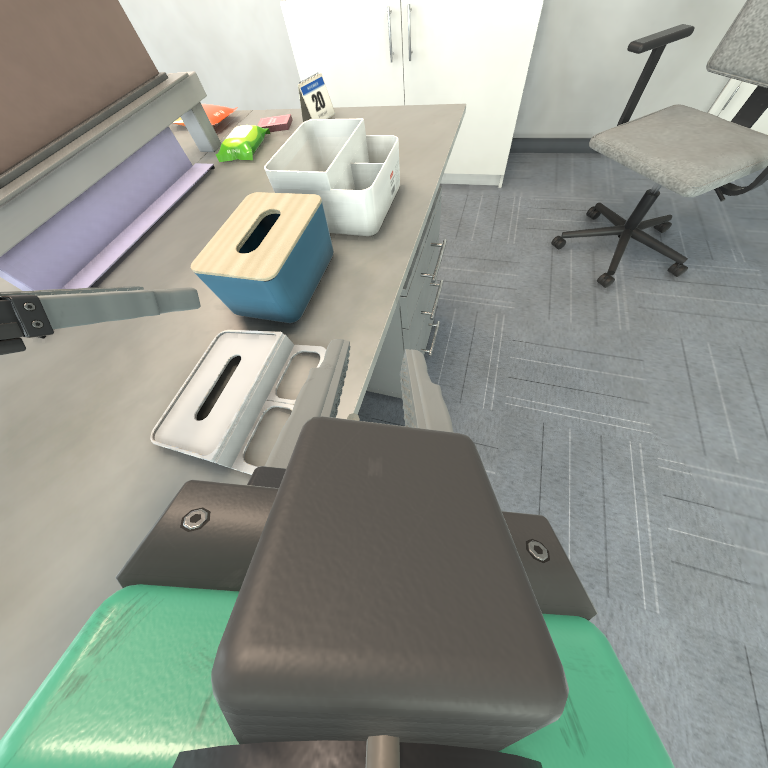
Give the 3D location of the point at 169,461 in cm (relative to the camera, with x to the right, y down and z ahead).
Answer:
(-26.2, 9.5, 34.8)

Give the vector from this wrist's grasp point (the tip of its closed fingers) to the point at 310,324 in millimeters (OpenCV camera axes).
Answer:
(-106, -74, 260)

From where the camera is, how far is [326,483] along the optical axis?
38mm

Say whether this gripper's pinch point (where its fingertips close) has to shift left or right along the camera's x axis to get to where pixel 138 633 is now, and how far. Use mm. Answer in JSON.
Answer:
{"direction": "left", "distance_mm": 28}

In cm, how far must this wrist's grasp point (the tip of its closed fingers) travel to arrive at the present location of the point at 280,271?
26.1

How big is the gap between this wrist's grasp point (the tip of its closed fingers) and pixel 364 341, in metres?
0.24

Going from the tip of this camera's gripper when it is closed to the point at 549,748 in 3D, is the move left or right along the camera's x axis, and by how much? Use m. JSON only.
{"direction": "right", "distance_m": 0.025}

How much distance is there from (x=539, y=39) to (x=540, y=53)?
56mm

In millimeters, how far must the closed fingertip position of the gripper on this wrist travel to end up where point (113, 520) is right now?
378

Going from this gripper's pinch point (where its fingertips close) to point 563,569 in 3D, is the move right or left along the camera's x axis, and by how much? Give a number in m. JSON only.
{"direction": "right", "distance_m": 0.040}

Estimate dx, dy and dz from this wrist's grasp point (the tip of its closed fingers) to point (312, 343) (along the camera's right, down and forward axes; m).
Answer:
(-0.098, -0.043, 0.242)

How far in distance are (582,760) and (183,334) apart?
550mm

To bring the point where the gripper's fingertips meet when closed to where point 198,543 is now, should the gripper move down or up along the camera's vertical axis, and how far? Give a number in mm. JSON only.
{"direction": "down", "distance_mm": 43}

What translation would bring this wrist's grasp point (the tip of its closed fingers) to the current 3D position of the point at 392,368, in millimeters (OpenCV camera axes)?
(34, -38, 813)

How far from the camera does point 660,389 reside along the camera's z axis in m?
1.07

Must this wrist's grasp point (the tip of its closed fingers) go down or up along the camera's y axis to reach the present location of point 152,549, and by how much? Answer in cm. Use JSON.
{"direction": "down", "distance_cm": 4.3}

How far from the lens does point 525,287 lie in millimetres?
1386

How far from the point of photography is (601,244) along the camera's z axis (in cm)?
146.2

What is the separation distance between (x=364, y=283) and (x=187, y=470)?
35.3cm

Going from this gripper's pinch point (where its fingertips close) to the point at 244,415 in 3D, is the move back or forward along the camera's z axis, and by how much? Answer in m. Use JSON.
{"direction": "forward", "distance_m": 0.173}
